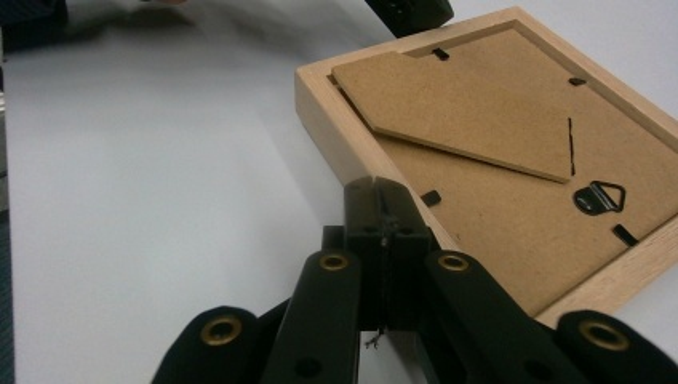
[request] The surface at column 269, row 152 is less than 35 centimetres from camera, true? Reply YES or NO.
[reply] YES.
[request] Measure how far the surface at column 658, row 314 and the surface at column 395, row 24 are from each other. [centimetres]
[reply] I'd say 14.8 centimetres.
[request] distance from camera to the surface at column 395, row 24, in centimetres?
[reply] That's 15.1 centimetres.
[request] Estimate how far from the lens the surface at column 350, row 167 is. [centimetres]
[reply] Around 10.5 centimetres.
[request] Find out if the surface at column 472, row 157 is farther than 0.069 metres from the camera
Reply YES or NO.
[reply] YES.
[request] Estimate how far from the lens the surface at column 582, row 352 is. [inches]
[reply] Roughly 2.0 inches from the viewpoint.
